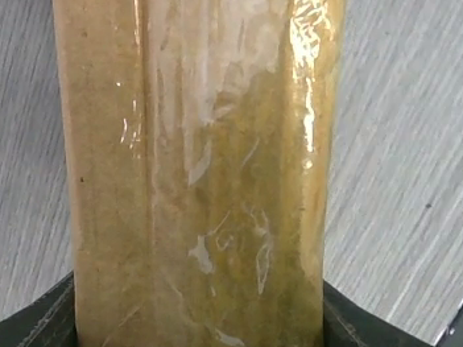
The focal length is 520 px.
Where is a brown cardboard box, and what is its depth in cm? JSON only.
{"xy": [201, 0], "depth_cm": 8.5}
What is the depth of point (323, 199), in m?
0.098
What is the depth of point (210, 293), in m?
0.098
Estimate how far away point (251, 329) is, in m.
0.100
